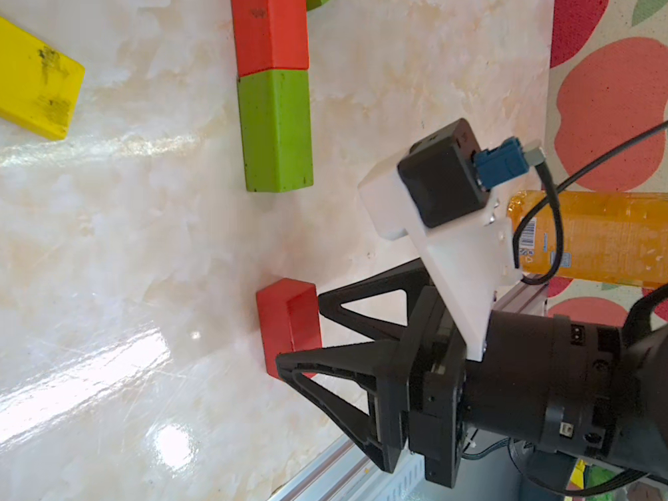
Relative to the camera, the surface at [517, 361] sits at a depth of 227mm.
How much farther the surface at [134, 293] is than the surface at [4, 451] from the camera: 44mm.
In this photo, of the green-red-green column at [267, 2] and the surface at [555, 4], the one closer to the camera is the green-red-green column at [267, 2].
